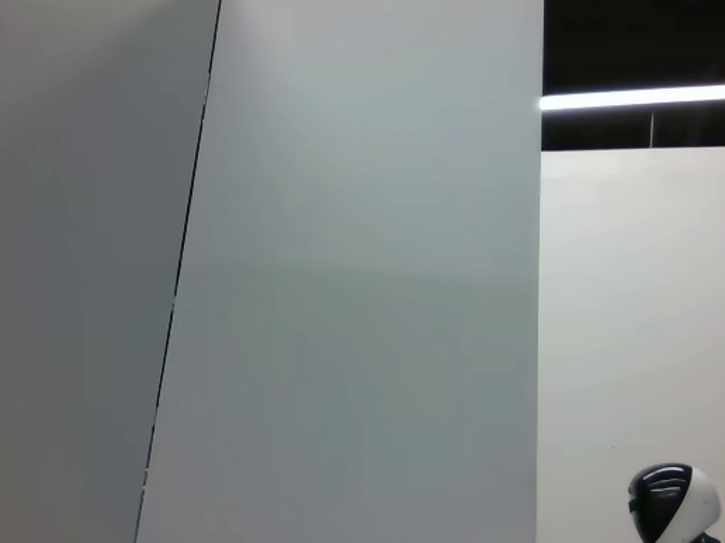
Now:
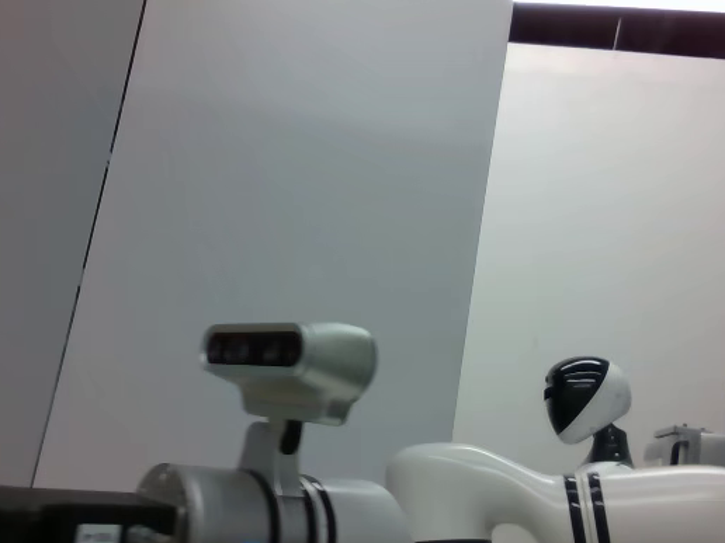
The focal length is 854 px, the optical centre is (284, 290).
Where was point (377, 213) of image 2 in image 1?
[431, 359]
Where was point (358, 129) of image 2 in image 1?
[404, 279]
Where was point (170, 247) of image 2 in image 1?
[233, 410]
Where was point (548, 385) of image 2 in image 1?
[632, 497]
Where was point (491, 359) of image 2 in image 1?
[568, 470]
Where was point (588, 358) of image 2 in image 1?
[669, 465]
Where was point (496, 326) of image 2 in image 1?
[569, 434]
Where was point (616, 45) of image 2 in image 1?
[651, 140]
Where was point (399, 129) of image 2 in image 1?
[444, 275]
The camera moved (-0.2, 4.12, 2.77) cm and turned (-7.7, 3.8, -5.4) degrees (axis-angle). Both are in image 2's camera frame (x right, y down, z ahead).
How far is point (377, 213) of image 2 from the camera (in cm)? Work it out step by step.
In image 1: (431, 359)
Lens distortion: small
Without the rotation = (431, 359) rotated by (7.7, -3.8, 5.4) degrees = (371, 255)
Parallax in y = 255 - 213 = 42 px
Pixels from centre = 255 - 290 = -35 px
Depth = (focal length * move down - pixels from centre * move ahead) / parallax = (854 * 4.12 - (-35) * 2.77) / 42 = (3518.48 - (-96.95)) / 42 = 3615.43 / 42 = 86.1 cm
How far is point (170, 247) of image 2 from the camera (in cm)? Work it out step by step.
In image 1: (233, 410)
Lens distortion: small
Without the rotation = (233, 410) rotated by (7.7, -3.8, 5.4) degrees = (171, 287)
Parallax in y = 287 - 247 = 40 px
Pixels from centre = 287 - 290 = -3 px
Depth = (focal length * move down - pixels from centre * move ahead) / parallax = (854 * 4.12 - (-3) * 2.77) / 40 = (3518.48 - (-8.31)) / 40 = 3526.79 / 40 = 88.2 cm
